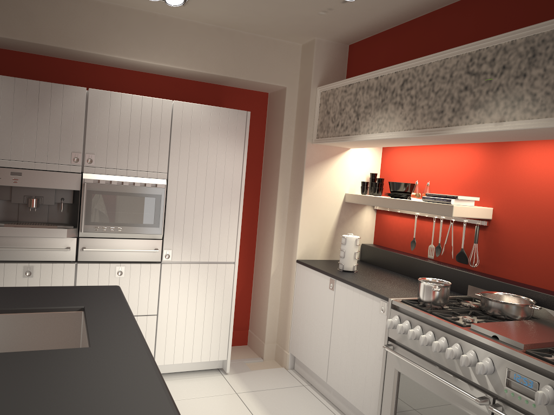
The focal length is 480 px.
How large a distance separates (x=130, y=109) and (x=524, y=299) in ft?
9.90

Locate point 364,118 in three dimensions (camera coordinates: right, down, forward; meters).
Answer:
(0.66, -0.65, 3.62)

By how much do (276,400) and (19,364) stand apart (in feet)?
8.26

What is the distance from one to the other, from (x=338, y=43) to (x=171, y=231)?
2.25 metres

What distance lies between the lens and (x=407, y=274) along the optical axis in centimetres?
401

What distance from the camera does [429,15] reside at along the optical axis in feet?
11.3

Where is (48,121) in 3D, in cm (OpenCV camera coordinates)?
(-162, -59, 341)

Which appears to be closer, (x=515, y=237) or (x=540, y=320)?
(x=540, y=320)

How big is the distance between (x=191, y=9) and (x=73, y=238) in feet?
6.54

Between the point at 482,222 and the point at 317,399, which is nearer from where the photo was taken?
the point at 482,222

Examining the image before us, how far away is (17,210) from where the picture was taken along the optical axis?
357cm

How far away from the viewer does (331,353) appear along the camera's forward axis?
3.73 metres

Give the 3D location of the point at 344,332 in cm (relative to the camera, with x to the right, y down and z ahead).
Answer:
(51, 95, 358)

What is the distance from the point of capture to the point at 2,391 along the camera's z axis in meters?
1.41

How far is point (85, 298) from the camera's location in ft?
8.03

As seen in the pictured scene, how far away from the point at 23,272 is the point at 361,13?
122 inches

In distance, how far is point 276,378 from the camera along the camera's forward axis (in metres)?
4.16

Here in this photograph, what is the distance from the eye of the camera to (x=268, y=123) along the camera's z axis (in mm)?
4822

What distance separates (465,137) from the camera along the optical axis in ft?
9.51

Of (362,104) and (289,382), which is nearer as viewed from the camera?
(362,104)

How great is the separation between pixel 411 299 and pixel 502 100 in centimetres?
137

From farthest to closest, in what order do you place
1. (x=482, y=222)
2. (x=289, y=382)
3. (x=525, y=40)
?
(x=289, y=382) → (x=482, y=222) → (x=525, y=40)

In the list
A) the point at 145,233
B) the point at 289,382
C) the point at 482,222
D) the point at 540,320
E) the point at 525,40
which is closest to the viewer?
the point at 525,40
